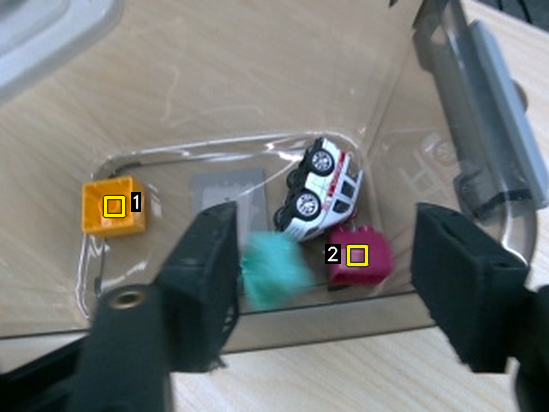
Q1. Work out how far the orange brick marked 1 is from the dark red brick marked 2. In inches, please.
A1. around 6.0 in

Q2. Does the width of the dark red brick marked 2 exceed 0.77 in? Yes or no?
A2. yes

